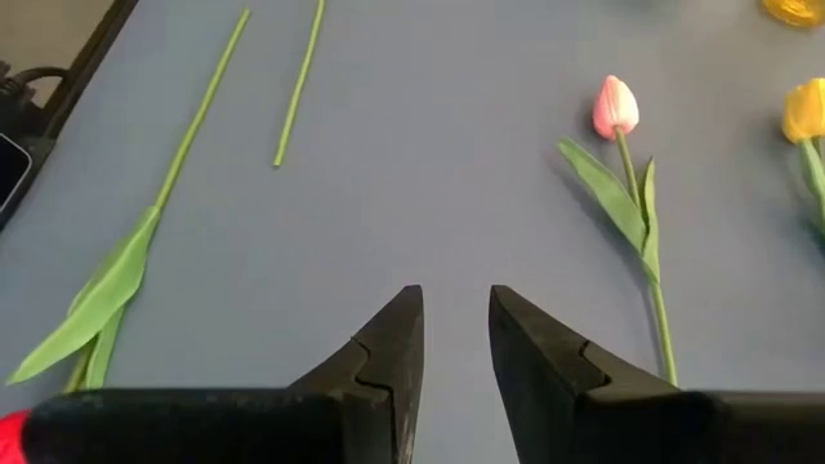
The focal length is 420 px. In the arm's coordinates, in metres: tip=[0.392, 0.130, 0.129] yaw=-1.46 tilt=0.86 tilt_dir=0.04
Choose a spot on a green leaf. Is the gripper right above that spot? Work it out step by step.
Green leaf: pixel (112, 284)
Spot straight below the gripper: (419, 382)
Offset right in the image ≈ -0.157 m
Offset up in the image ≈ 0.041 m
Image right, in the arm's axes = (cos(yaw), sin(yaw)) = (cos(-1.46), sin(-1.46)) = (0.111, -0.994)
Image up, in the arm's axes = (-sin(yaw), cos(yaw)) = (0.994, 0.111)
Move = offset right × image right + offset up × image up = -0.157 × (0.111, -0.994) + 0.041 × (0.994, 0.111) = (0.023, 0.161) m
New position = tip + move = (0.392, 0.130) + (0.023, 0.161) = (0.415, 0.291) m
Distance to move = √(0.023² + 0.161²) = 0.163 m
Lined up (within 0.02 m)? 0.163 ≥ 0.02, so no
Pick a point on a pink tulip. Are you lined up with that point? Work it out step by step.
Pink tulip: pixel (616, 108)
Spot straight below the gripper: (419, 382)
Offset right in the image ≈ 0.134 m
Offset up in the image ≈ 0.177 m
Image right, in the arm's axes = (cos(yaw), sin(yaw)) = (cos(-1.46), sin(-1.46)) = (0.111, -0.994)
Image up, in the arm's axes = (-sin(yaw), cos(yaw)) = (0.994, 0.111)
Move = offset right × image right + offset up × image up = 0.134 × (0.111, -0.994) + 0.177 × (0.994, 0.111) = (0.191, -0.114) m
New position = tip + move = (0.392, 0.130) + (0.191, -0.114) = (0.583, 0.016) m
Distance to move = √(0.191² + (-0.114)²) = 0.222 m
Lined up (within 0.02 m)? 0.222 ≥ 0.02, so no
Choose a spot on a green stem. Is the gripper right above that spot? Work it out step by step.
Green stem: pixel (178, 160)
Spot straight below the gripper: (419, 382)
Offset right in the image ≈ -0.153 m
Offset up in the image ≈ 0.127 m
Image right, in the arm's axes = (cos(yaw), sin(yaw)) = (cos(-1.46), sin(-1.46)) = (0.111, -0.994)
Image up, in the arm's axes = (-sin(yaw), cos(yaw)) = (0.994, 0.111)
Move = offset right × image right + offset up × image up = -0.153 × (0.111, -0.994) + 0.127 × (0.994, 0.111) = (0.109, 0.166) m
New position = tip + move = (0.392, 0.130) + (0.109, 0.166) = (0.501, 0.296) m
Distance to move = √(0.109² + 0.166²) = 0.199 m
Lined up (within 0.02 m)? 0.199 ≥ 0.02, so no
